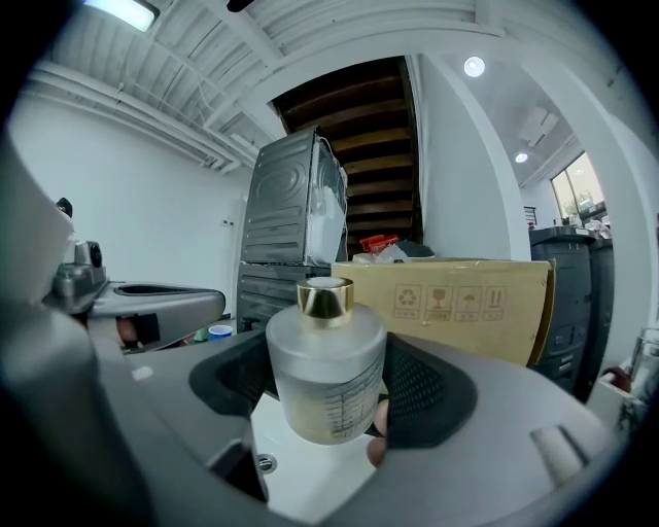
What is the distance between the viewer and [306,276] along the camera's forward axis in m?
0.679

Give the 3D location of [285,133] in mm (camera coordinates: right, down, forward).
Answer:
(-483, -1363, 1383)

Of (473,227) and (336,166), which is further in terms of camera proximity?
(336,166)

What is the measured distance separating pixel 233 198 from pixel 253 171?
160.6cm

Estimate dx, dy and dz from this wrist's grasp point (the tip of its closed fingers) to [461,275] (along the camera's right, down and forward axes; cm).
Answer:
(24.4, -2.3, 12.4)

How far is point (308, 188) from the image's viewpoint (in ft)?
2.370

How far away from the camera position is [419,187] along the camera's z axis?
1551 mm

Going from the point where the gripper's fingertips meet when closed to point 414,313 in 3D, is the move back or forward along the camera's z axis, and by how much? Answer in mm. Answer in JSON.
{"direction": "forward", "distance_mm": 159}

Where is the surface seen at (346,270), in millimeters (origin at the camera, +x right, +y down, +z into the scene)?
(34, 24, 324)

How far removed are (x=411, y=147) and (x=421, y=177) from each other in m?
0.421

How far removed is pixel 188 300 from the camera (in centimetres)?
8.7

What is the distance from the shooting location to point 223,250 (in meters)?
2.028

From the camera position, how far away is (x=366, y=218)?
2104mm

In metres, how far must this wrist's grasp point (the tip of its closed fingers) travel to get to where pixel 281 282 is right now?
0.651

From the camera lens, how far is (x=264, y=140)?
159.9cm

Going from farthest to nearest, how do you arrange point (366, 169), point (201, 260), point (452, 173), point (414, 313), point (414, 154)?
point (201, 260) → point (366, 169) → point (414, 154) → point (452, 173) → point (414, 313)

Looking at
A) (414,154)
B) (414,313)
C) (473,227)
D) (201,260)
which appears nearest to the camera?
(414,313)

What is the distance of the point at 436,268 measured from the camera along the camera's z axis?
25.1 cm

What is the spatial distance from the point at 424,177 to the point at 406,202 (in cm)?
36.2

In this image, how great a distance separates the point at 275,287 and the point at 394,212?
67.61 inches

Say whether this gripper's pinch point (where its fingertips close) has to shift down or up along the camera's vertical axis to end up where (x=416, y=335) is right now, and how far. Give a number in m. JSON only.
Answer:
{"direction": "down", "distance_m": 0.096}

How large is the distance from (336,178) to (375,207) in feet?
3.456

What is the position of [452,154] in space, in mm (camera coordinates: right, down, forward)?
(746, -635, 696)

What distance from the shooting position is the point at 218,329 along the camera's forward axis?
396 millimetres

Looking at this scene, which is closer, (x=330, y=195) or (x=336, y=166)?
(x=330, y=195)

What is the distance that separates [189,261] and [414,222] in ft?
9.614

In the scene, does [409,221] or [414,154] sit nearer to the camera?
[414,154]
